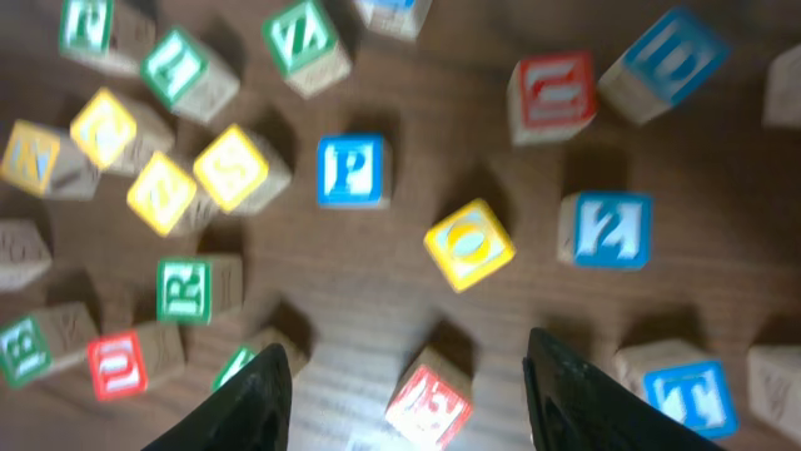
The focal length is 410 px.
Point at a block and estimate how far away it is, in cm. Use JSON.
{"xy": [673, 57], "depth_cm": 16.7}
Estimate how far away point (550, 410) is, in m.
0.082
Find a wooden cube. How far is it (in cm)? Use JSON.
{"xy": [48, 168], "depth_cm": 21.1}
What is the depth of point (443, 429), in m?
0.180
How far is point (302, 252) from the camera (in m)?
0.222
